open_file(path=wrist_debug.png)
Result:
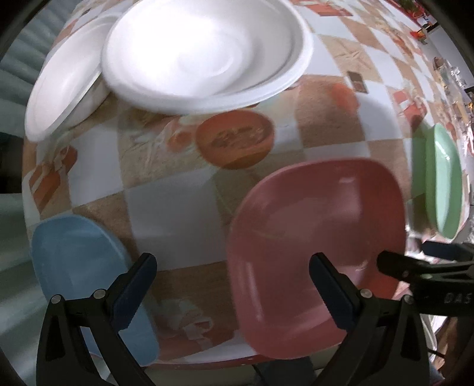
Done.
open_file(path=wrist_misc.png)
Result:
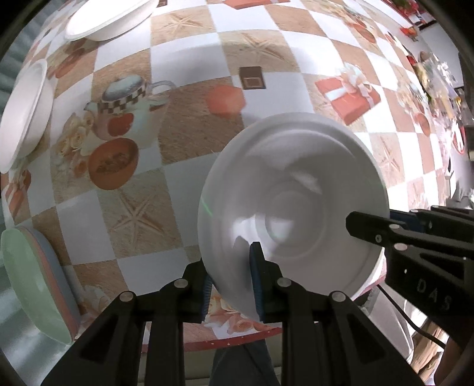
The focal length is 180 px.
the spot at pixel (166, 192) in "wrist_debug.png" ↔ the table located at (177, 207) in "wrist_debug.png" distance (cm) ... 1.7
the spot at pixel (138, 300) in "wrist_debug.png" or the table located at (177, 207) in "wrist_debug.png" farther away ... table located at (177, 207) in "wrist_debug.png"
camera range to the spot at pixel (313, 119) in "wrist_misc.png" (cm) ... 8.9
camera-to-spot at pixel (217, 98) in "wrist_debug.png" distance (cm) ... 11.2
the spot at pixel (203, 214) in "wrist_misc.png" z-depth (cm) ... 8.9
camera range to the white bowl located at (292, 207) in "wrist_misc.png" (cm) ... 13.6
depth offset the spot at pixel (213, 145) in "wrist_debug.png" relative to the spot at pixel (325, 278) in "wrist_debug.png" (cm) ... 6.7
